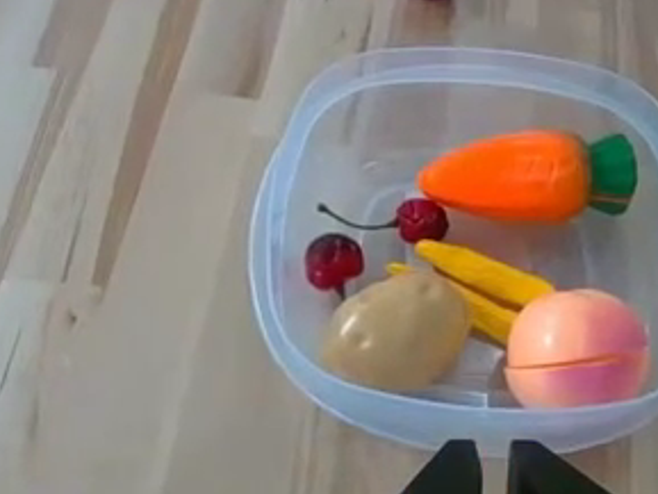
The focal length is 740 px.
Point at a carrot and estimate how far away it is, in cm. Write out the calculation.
Pixel: (520, 176)
Edge pixels: (420, 176), (636, 176)
Size in the image = 636 - 420 = 216 px
Actual size ≈ 9.1 cm
Distance = focal length · actual size / size in the image = 740 · 9.1 / 216 = 31.2 cm
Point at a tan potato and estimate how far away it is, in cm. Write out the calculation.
Pixel: (395, 340)
Edge pixels: (326, 332), (467, 332)
Size in the image = 467 - 326 = 141 px
Actual size ≈ 5.3 cm
Distance = focal length · actual size / size in the image = 740 · 5.3 / 141 = 27.8 cm
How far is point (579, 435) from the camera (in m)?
0.295
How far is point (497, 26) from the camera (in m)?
0.400
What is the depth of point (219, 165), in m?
0.344
